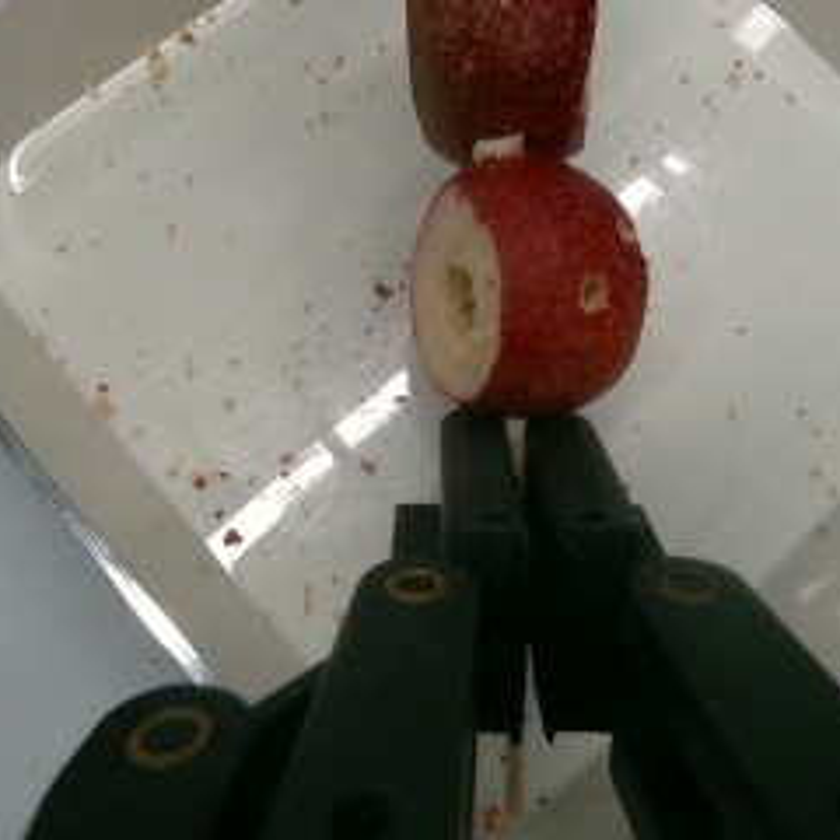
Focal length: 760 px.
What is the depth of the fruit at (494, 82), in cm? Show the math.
Physical span ≈ 2.0 cm
Opposite edges: (411, 82), (586, 82)
Span in pixels = 586 - 411 = 175 px
Distance from the camera = focal length * physical span / span in pixels = 760 * 2.0 / 175 = 8.7 cm
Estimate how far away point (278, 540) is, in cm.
11.0
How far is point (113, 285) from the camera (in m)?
0.117
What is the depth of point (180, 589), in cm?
9.8
